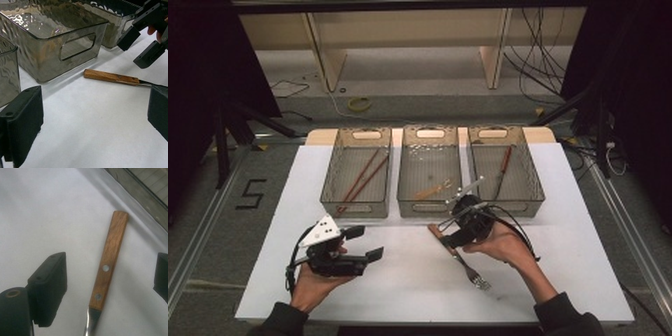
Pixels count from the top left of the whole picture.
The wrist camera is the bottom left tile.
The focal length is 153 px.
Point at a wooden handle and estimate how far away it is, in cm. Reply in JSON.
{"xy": [109, 255], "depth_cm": 14.5}
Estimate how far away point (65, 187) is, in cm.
18.2
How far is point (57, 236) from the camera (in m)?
0.169
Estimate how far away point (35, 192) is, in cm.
18.7
